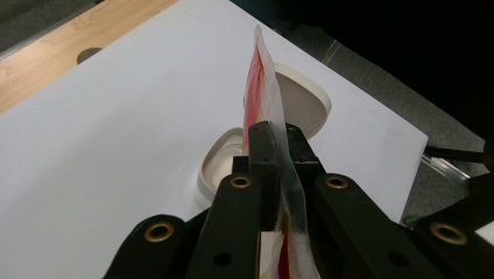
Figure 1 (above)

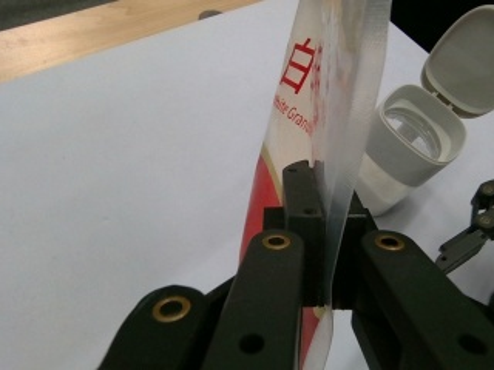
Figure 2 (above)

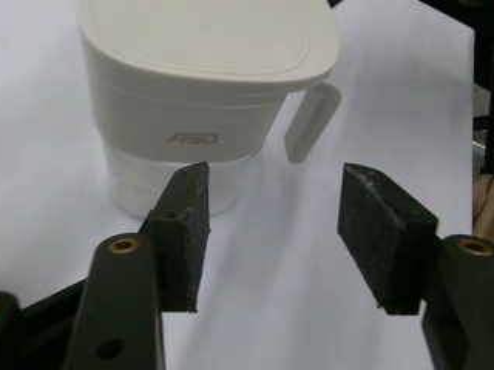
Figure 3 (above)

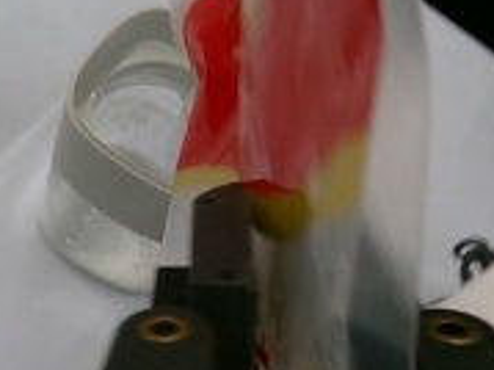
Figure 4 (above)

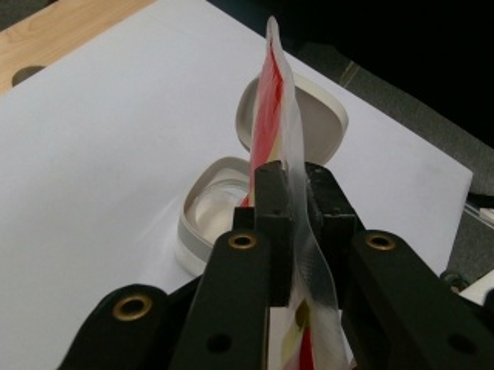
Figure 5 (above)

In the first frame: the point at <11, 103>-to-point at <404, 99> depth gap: 39.0 inches
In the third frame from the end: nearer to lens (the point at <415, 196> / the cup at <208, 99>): the cup at <208, 99>
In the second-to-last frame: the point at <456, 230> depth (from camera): 14.9 inches
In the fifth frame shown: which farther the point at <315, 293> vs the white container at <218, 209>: the white container at <218, 209>
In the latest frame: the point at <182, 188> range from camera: 13.8 inches
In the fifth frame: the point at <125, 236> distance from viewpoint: 12.4 inches
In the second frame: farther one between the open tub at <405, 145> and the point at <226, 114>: the point at <226, 114>
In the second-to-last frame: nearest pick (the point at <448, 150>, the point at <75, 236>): the point at <75, 236>
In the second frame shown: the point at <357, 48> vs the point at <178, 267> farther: the point at <178, 267>
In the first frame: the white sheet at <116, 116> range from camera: 13.3 inches
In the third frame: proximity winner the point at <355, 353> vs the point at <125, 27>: the point at <125, 27>
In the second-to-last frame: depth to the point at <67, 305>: 10.5 inches
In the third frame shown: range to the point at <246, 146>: 5.6 inches
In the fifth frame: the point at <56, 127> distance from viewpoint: 13.9 inches
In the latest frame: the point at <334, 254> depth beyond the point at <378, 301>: 0.9 inches
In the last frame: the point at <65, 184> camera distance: 12.9 inches
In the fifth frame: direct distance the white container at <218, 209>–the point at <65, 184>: 6.6 inches
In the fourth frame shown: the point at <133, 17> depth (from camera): 8.8 inches
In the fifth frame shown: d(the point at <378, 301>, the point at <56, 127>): 14.8 inches
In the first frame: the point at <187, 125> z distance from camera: 14.0 inches
